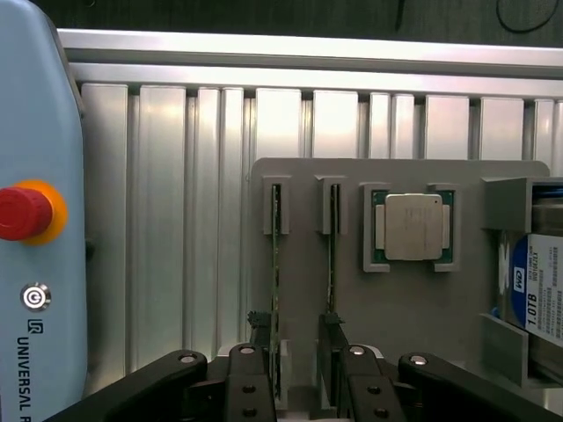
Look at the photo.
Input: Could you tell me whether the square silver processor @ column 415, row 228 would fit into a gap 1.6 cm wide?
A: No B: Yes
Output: A: No
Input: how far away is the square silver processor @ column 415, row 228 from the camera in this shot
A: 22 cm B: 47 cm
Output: A: 22 cm
